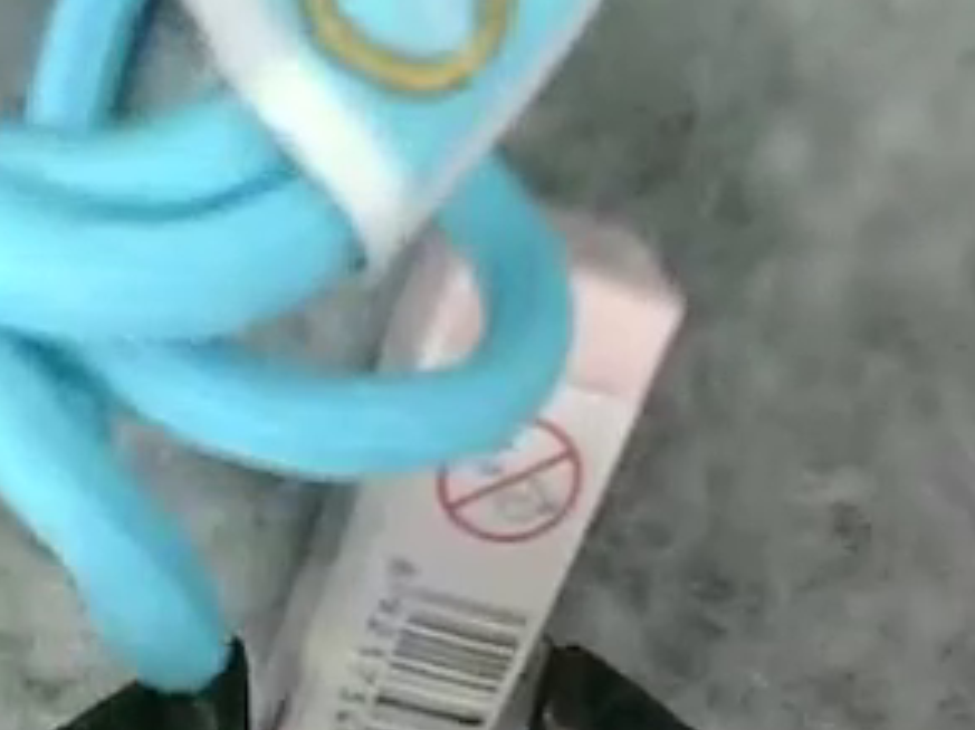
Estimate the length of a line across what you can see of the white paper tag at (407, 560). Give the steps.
Real span ~ 1.9 cm
Opposite edges: (322, 526), (548, 618)
Span in the image = sqrt((548 - 322)**2 + (618 - 526)**2) = 244 px
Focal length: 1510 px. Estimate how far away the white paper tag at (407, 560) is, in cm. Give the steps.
Distance = focal length * real span / span in the image = 1510 * 1.9 / 244 = 11.8 cm
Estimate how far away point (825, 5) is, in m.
0.11
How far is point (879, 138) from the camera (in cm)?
11.0
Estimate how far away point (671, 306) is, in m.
0.10
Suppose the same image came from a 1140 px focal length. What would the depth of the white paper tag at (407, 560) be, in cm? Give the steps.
Distance = focal length * real span / span in the image = 1140 * 1.9 / 244 = 8.9 cm
